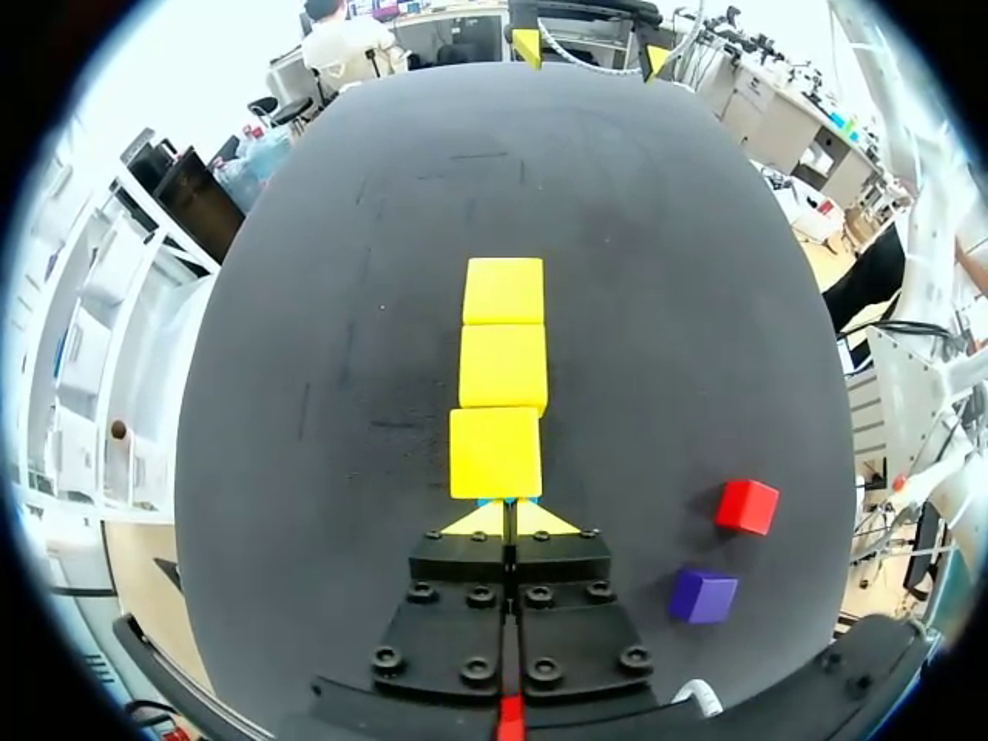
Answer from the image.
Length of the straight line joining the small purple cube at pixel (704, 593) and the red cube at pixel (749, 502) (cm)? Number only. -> 6.2
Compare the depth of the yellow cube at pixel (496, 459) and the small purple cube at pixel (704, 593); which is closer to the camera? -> yellow cube
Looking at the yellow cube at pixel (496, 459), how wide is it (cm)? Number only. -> 2.9
